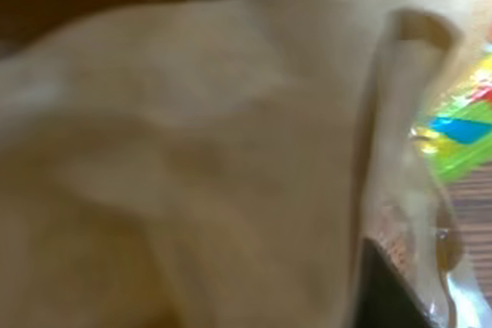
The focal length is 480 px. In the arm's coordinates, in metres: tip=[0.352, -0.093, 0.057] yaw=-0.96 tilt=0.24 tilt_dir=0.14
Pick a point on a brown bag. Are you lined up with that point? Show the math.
Brown bag: pixel (85, 199)
Spot straight below the gripper: (259, 149)
Error right in the picture ≈ -0.056 m
Error up in the picture ≈ -0.016 m
Picture right, in the arm's axes = (cos(yaw), sin(yaw)) = (cos(-0.96), sin(-0.96)) = (0.574, -0.819)
Picture up, in the arm's axes = (-sin(yaw), cos(yaw)) = (0.819, 0.574)
Move = error right × picture right + error up × picture up = -0.056 × (0.574, -0.819) + (-0.016) × (0.819, 0.574) = (-0.045, 0.037) m
Target = tip + move = (0.352, -0.093) + (-0.045, 0.037) = (0.307, -0.056) m
Length of the move = √((-0.045)² + 0.037²) = 0.058 m
Lined up (within 0.02 m)? 0.058 ≥ 0.02, so no
